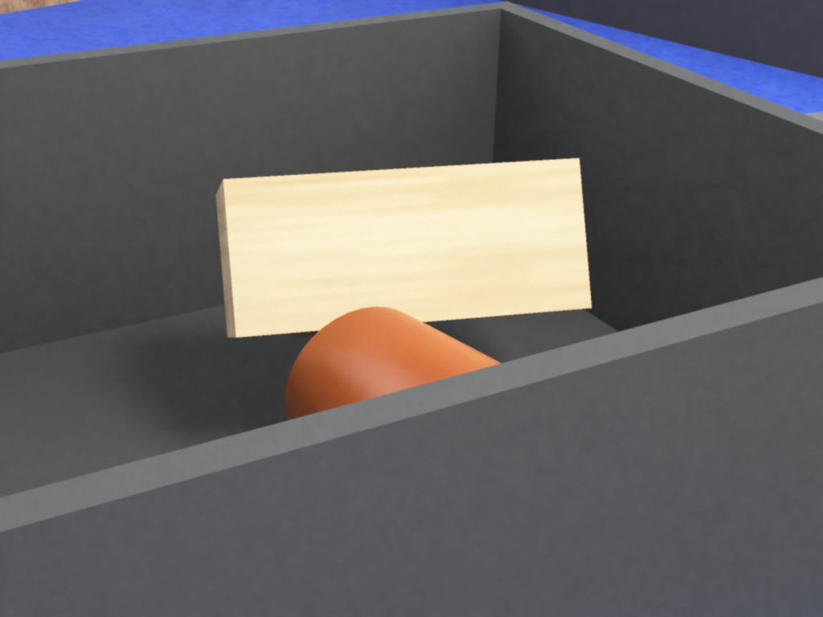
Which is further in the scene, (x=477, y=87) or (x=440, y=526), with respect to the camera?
(x=477, y=87)

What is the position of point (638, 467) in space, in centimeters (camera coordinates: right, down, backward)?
(5.4, 3.8, -31.5)

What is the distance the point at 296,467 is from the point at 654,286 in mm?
305

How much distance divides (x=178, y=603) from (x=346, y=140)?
346mm

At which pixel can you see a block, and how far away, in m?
(402, 244), 0.441 m

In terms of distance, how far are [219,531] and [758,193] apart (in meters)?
0.285

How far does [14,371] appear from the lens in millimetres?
523

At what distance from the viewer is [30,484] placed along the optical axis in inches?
17.81

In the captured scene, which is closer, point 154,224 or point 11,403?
point 11,403

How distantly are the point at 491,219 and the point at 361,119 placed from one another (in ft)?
0.493

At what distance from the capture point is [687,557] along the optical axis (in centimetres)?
33.9

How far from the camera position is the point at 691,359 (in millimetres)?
309

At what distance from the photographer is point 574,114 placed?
562 millimetres

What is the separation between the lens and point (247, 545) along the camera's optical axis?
263 mm

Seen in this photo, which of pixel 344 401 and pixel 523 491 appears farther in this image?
pixel 344 401

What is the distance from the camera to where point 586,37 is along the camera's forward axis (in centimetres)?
55.1

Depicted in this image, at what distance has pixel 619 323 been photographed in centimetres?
56.4

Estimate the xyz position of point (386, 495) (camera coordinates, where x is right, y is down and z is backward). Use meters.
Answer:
(-0.005, 0.039, -0.277)
